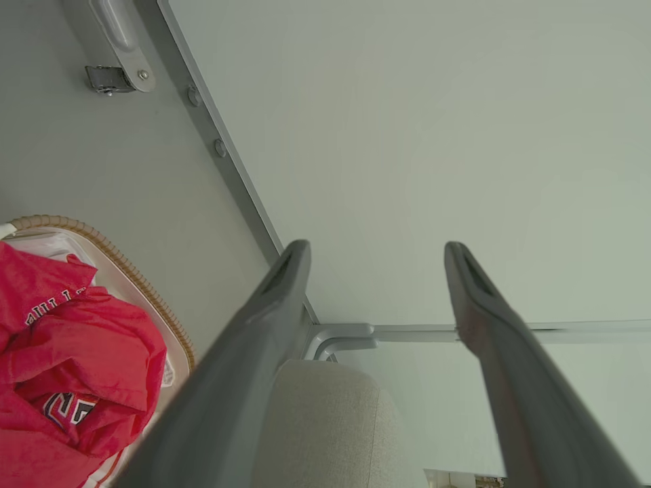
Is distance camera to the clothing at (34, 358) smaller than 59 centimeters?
Yes.
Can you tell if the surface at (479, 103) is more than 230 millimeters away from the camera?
Yes.
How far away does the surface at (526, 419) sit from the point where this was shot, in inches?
2.1
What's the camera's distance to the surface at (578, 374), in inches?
33.1
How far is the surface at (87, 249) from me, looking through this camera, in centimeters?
36.1
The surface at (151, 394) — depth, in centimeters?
41.1
